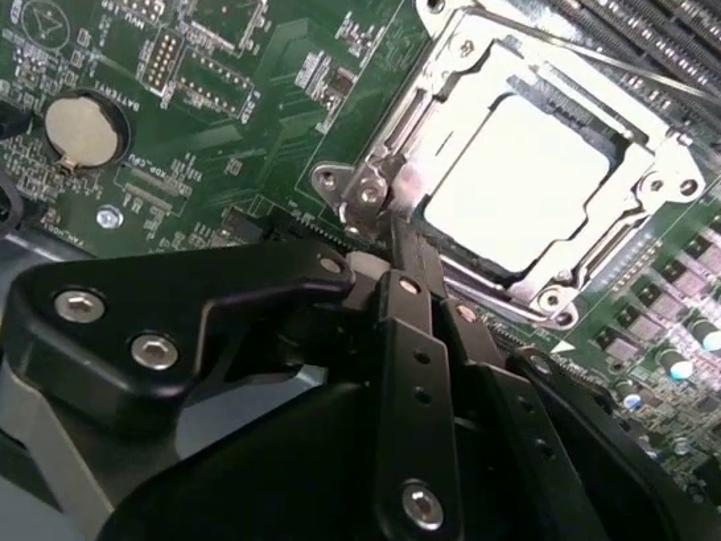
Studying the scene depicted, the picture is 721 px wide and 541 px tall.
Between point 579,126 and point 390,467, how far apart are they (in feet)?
0.402

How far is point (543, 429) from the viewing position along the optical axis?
88mm

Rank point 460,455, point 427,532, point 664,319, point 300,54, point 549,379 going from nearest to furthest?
point 427,532 < point 460,455 < point 549,379 < point 300,54 < point 664,319

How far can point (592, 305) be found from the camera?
18.0 centimetres

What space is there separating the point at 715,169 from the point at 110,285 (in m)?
0.169

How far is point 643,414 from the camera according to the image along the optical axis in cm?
20.3

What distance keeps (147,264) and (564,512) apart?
73 millimetres

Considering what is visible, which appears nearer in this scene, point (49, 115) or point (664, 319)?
point (49, 115)

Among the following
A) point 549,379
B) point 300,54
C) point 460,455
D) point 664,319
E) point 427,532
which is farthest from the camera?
point 664,319

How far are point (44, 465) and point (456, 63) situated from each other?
0.415ft

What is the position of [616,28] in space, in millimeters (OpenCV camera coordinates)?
(68, -64, 137)

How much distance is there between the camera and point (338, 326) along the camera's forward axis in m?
0.110

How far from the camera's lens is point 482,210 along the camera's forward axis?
0.511ft

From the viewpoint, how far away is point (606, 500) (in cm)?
9.4

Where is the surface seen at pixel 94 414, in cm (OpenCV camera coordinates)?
(-3.4, 1.9, 6.7)

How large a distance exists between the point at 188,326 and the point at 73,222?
0.116 m

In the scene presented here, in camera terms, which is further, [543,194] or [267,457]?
[543,194]

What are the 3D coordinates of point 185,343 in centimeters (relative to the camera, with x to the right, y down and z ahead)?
(-2.5, 1.0, 7.4)

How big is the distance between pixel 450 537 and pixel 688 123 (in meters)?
0.144

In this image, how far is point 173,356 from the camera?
0.071 meters

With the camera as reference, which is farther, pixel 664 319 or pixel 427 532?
pixel 664 319

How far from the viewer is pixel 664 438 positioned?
0.209 metres

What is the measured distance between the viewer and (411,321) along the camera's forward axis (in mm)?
106
